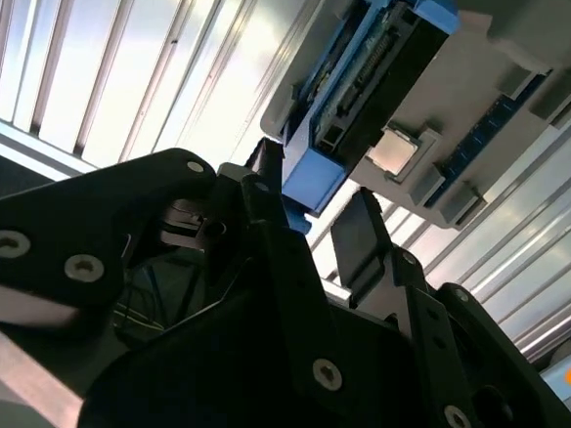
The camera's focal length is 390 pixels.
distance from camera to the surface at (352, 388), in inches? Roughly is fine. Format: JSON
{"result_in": 3}
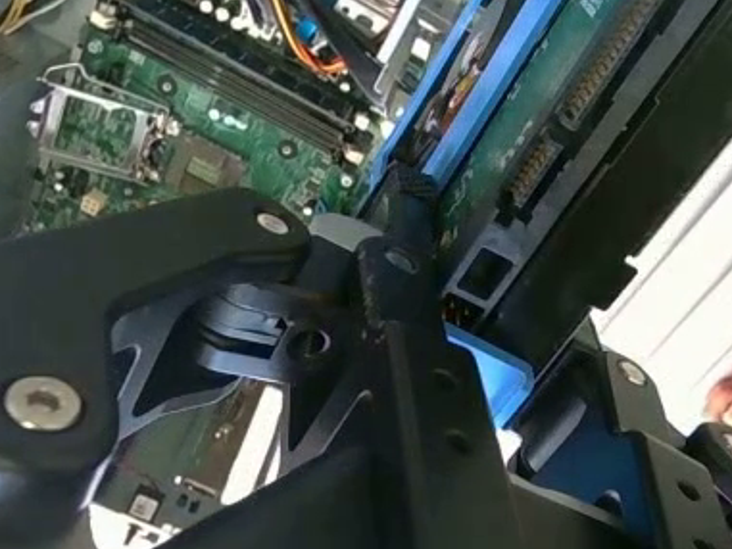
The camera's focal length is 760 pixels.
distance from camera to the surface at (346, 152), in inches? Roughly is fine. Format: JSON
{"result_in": 17}
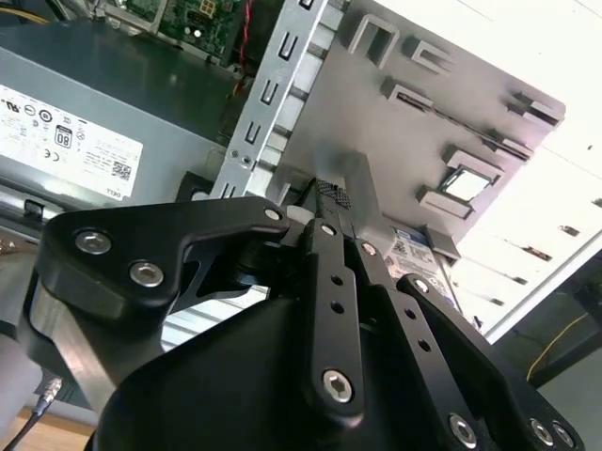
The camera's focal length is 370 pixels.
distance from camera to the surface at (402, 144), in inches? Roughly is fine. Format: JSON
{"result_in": 14}
